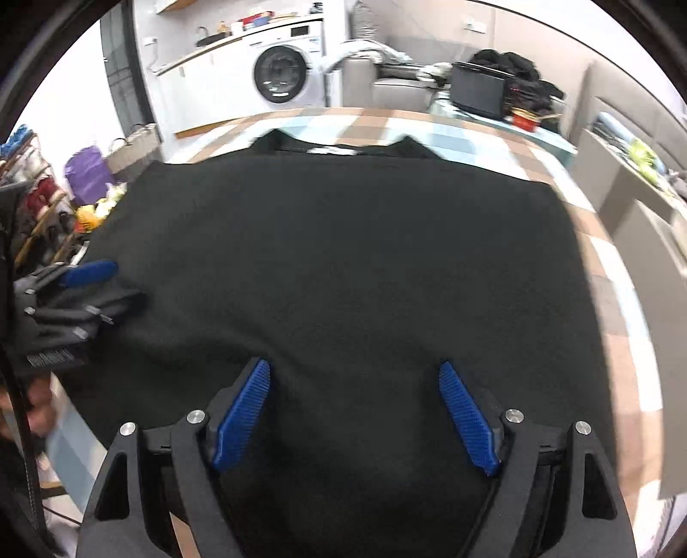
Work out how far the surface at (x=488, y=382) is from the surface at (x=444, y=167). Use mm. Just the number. 213
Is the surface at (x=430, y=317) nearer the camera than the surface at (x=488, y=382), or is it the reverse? surface at (x=488, y=382)
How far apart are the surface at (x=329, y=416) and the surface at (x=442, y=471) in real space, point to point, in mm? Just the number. 59
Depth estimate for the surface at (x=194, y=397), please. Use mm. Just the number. 113
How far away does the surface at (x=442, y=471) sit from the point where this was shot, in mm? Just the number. 93
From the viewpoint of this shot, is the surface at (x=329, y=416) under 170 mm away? yes
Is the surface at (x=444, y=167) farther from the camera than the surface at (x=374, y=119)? no
